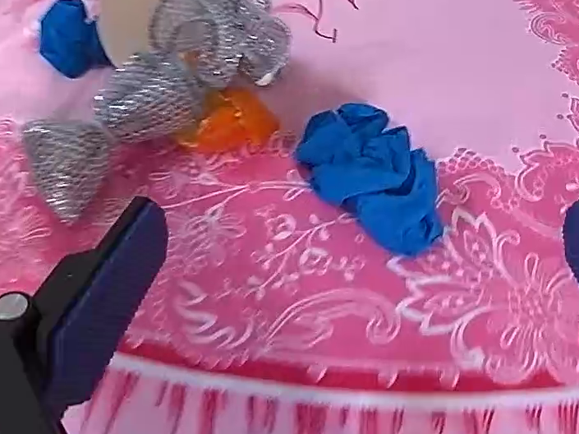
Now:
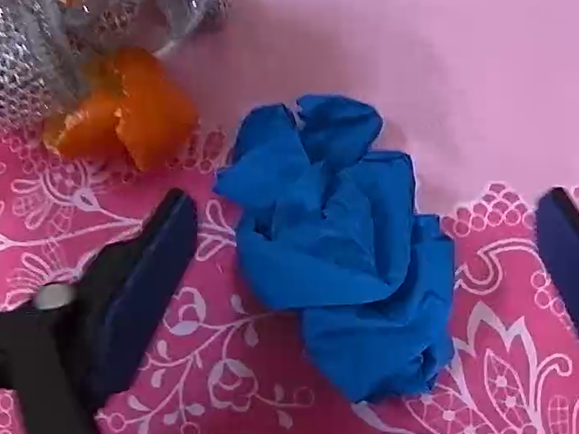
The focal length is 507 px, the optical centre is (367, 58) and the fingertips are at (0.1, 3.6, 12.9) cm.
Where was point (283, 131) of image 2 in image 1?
[333, 122]
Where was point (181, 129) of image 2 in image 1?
[269, 132]
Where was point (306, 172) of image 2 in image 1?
[350, 137]
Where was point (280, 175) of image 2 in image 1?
[335, 141]
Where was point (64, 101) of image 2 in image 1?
[195, 115]
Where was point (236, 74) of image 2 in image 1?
[295, 104]
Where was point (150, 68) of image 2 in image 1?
[249, 97]
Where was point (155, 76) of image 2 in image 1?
[253, 101]
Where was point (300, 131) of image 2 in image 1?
[343, 123]
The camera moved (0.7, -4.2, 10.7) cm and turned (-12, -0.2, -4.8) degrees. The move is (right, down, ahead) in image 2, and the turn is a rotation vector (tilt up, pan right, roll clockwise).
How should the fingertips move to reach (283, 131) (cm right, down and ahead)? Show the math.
Match in image 1: (333, 122)
Lens distortion: small
Without the rotation = (333, 122) rotated by (12, 0.2, 4.8) degrees = (334, 13)
Disparity in y = 13 - 131 = -118 px
Pixels from centre = 13 - 58 = -45 px
Depth = (focal length · move down - pixels from centre · move ahead) / disparity = (507 · (-4.2) - (-45) · 10.7) / (-118) = (-2129.4 - (-481.5)) / (-118) = -1647.9 / (-118) = 14.0 cm
Right of the camera = (x - centre x) · depth / focal length = (283 - 367) · 14.0 / 507 = -2.3 cm
Down from the camera = (y - centre y) · depth / focal length = (131 - 58) · 14.0 / 507 = 2.0 cm
Offset = (right, down, depth) - fingertips = (-2.3, 2.0, 14.0) - (0.1, 3.6, 12.9) = (-2.4, -1.6, 1.1) cm
Between the fingers? maybe
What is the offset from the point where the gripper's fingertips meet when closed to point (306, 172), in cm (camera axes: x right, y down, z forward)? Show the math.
Match in image 1: (350, 137)
Lens distortion: small
Without the rotation = (350, 137) rotated by (12, 0.2, 4.8) degrees = (350, 29)
Disparity in y = 29 - 172 = -143 px
Pixels from centre = 29 - 58 = -29 px
Depth = (focal length · move down - pixels from centre · move ahead) / disparity = (507 · (-4.2) - (-29) · 10.7) / (-143) = (-2129.4 - (-310.3)) / (-143) = -1819.1 / (-143) = 12.7 cm
Right of the camera = (x - centre x) · depth / focal length = (306 - 367) · 12.7 / 507 = -1.5 cm
Down from the camera = (y - centre y) · depth / focal length = (172 - 58) · 12.7 / 507 = 2.9 cm
Offset = (right, down, depth) - fingertips = (-1.5, 2.9, 12.7) - (0.1, 3.6, 12.9) = (-1.6, -0.7, -0.2) cm
Between the fingers? yes
